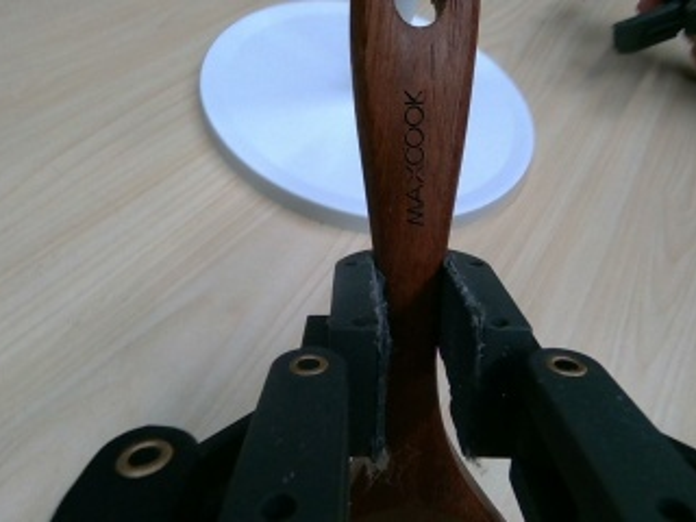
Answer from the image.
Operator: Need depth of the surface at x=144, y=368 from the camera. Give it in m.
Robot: Close to 0.185 meters.
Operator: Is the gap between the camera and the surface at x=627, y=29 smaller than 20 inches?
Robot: yes
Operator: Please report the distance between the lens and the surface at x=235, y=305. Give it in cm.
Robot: Approximately 20.7 centimeters.
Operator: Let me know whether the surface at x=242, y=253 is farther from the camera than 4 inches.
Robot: yes
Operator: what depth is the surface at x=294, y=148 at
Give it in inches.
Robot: Maybe 10.2 inches.
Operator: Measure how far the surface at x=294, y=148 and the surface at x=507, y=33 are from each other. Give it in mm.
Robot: Around 254 millimeters.
